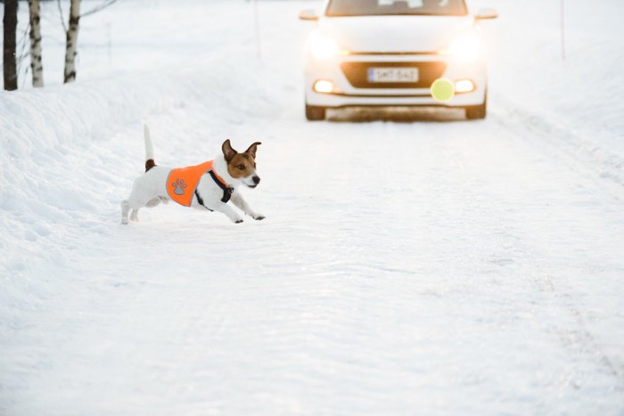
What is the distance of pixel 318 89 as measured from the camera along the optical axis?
1033 cm

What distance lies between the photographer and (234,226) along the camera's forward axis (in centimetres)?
573

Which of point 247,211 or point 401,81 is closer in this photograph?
point 247,211

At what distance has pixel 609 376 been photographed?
3111 millimetres

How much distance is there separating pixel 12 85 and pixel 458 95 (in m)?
5.92

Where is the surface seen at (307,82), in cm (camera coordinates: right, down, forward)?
(-5, -161, 1040)

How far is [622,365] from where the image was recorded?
320cm

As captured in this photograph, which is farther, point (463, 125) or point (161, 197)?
point (463, 125)

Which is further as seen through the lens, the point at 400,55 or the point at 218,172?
the point at 400,55

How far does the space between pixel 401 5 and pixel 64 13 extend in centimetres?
3937

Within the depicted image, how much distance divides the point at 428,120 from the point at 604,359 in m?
7.55

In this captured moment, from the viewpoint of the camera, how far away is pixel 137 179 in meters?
5.64

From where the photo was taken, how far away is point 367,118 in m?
11.0

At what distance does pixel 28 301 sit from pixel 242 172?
1.84 meters

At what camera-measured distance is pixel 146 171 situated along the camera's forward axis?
5.77m

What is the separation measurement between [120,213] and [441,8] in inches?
258

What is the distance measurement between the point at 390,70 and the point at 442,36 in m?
0.79

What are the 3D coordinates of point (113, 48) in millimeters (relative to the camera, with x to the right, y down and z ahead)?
(-7234, -5820, 29641)

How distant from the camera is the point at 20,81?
2200 cm

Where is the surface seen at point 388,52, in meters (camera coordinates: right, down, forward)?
(0.94, -1.92, 10.02)

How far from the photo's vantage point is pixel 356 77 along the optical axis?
397 inches
